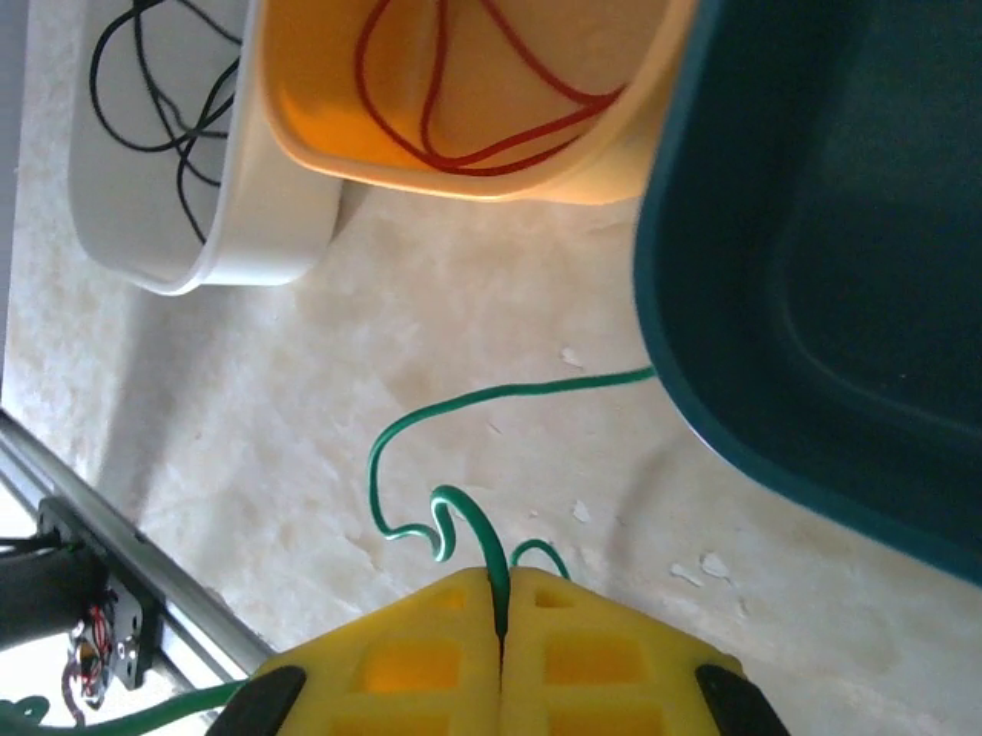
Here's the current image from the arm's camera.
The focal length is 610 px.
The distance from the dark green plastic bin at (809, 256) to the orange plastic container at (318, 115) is 17 cm.
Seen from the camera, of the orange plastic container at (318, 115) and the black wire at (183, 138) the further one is the black wire.
